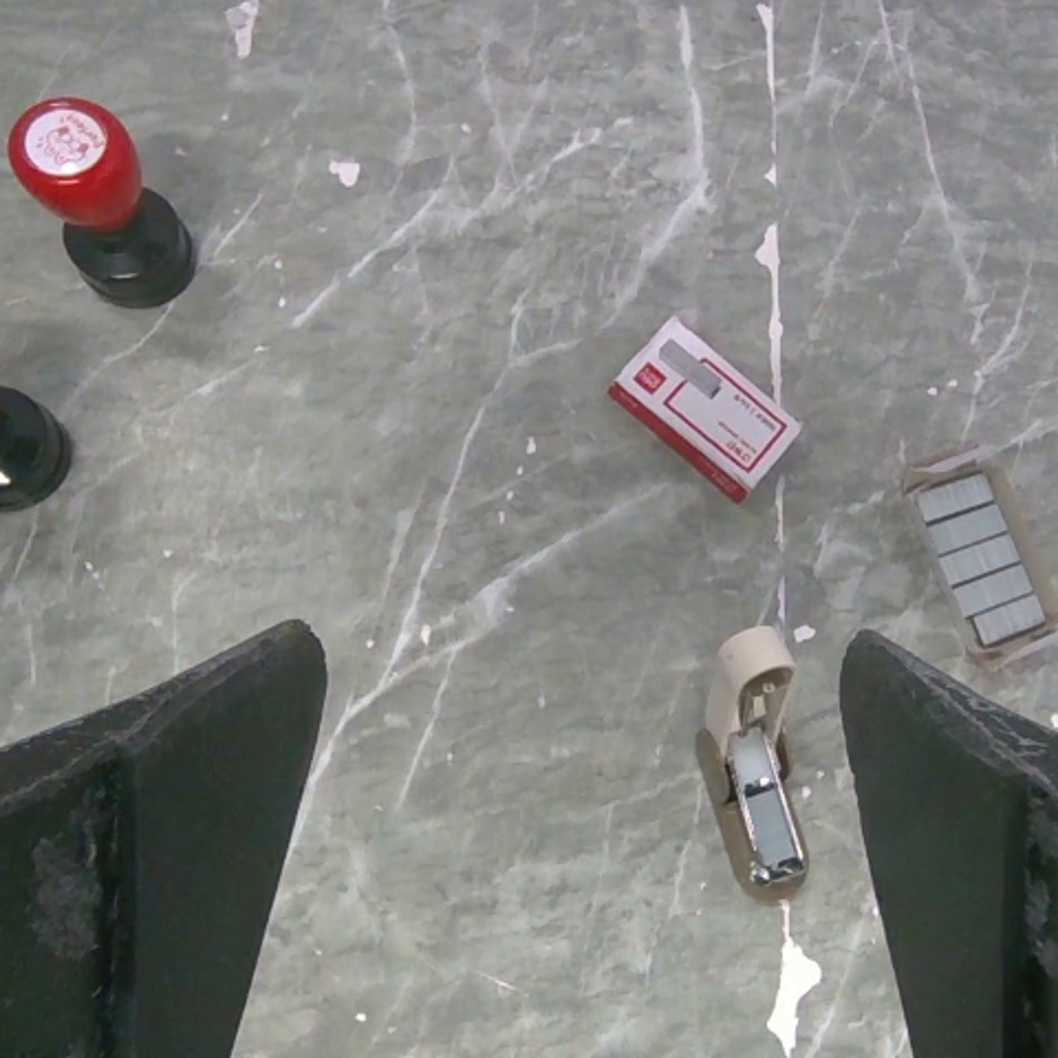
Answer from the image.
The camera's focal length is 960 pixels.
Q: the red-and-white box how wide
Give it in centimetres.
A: 4 centimetres
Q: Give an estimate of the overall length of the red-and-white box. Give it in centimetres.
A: 7 centimetres
